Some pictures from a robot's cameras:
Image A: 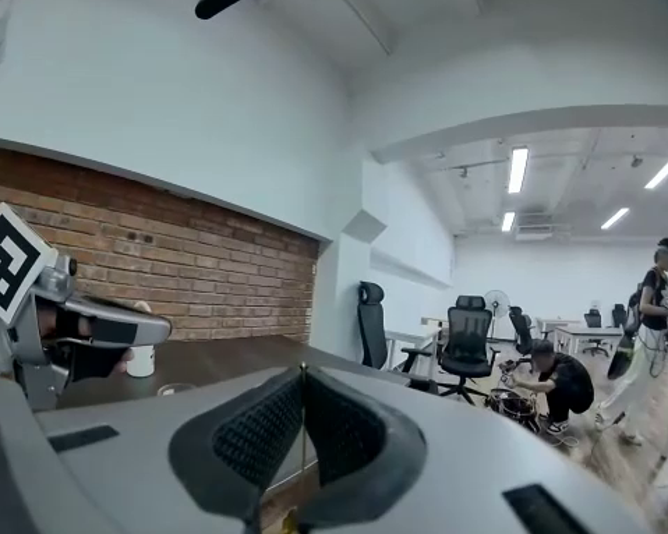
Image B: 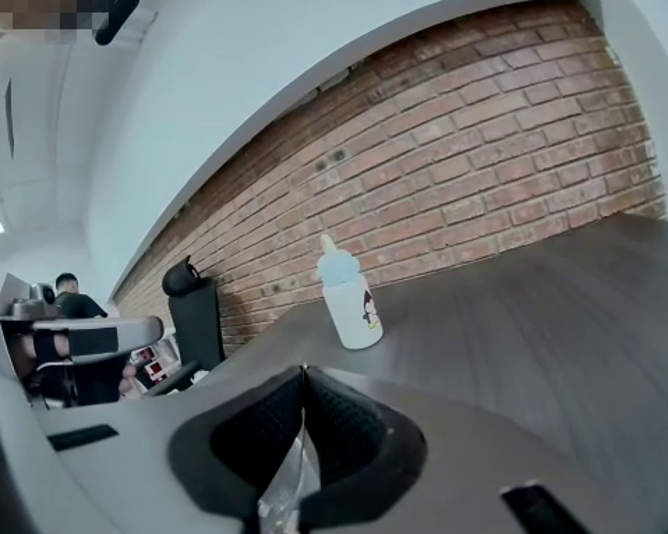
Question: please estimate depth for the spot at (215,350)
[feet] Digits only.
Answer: 2.7

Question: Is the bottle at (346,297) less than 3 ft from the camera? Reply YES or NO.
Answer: YES

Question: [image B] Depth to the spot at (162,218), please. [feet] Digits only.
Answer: 2.9

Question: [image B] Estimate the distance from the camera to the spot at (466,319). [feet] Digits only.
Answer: 1.1

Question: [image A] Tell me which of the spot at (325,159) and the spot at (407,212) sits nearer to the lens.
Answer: spot at (325,159)

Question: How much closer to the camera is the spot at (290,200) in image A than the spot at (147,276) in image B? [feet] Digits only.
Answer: 0.9

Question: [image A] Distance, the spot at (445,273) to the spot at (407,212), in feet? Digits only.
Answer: 8.1

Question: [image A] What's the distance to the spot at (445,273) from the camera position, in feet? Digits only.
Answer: 14.4

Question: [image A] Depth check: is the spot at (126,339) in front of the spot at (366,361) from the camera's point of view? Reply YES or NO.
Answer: YES

